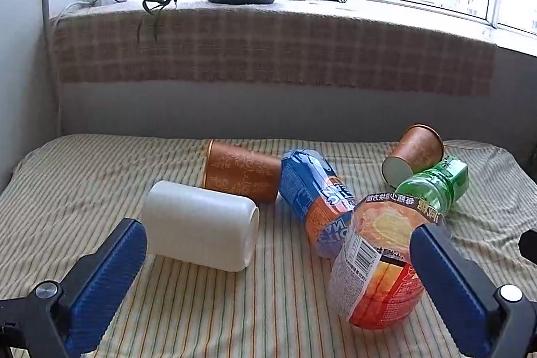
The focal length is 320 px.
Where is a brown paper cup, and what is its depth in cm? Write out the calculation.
Position in the image: (237, 171)
Edge pixels: (206, 163), (279, 183)
Apparent size = sqrt((279 - 206)^2 + (183 - 163)^2) = 76 px
Real size ≈ 8.4 cm
Distance from the camera = focal length * real size / apparent size = 320 * 8.4 / 76 = 35.4 cm
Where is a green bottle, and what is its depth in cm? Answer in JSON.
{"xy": [440, 185], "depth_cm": 31.9}
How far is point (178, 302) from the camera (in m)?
0.246
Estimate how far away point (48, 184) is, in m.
0.362
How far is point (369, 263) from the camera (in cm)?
21.3
